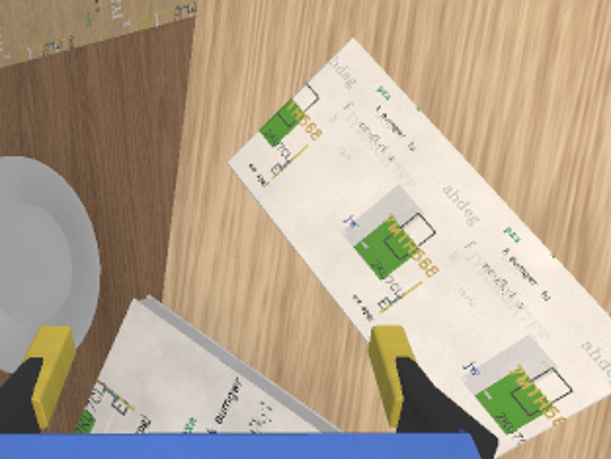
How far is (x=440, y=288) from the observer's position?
21.1 cm

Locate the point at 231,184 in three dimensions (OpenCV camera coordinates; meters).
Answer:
(-0.049, -0.029, 0.338)

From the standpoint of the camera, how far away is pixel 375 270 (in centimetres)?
21.8

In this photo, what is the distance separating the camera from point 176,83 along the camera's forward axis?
0.35 meters

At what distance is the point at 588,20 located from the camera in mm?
276

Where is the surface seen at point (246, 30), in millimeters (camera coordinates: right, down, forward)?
(-38, -126, 331)

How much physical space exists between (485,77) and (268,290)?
17.3 cm

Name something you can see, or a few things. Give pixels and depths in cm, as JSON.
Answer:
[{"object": "box", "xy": [432, 252], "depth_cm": 21.1}, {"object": "plate", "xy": [16, 258], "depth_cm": 39.5}]

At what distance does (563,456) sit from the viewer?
28.7 cm

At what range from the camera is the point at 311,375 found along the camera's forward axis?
327mm

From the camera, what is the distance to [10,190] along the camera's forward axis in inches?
15.24

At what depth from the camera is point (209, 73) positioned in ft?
1.11
